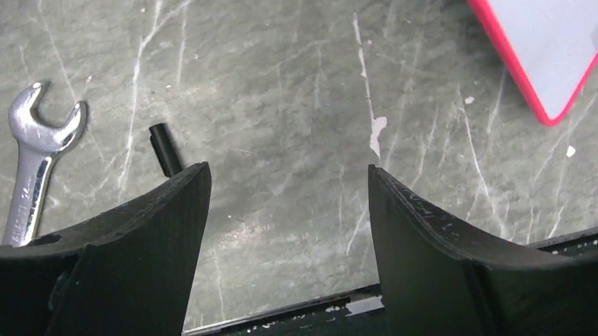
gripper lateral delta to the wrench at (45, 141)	18cm to the left
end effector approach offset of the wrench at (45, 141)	8cm
